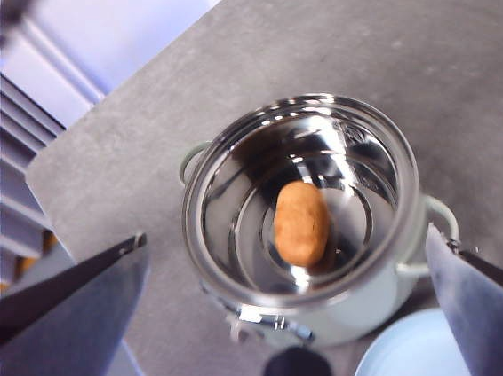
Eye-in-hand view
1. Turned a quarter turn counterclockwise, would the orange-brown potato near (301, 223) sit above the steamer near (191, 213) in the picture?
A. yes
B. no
A
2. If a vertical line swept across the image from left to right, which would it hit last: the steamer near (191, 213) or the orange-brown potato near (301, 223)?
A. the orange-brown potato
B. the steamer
A
